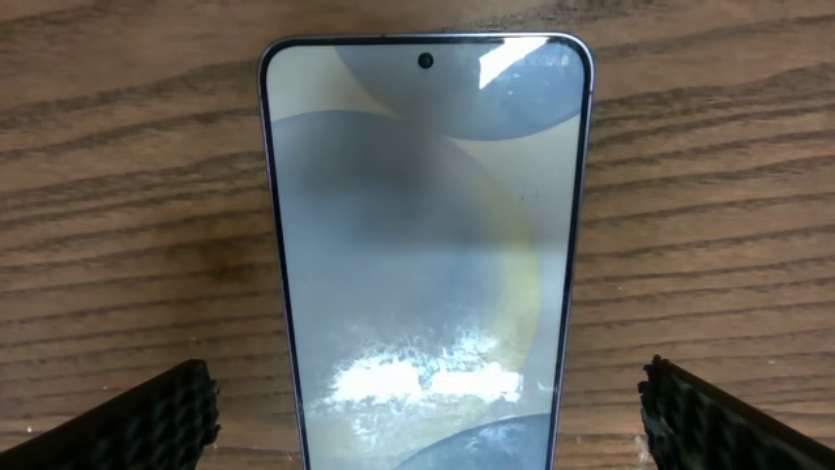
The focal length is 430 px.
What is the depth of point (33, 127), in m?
0.104
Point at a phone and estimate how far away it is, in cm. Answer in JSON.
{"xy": [427, 124], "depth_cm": 10.1}
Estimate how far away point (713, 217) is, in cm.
11.6
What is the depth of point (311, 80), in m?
0.097
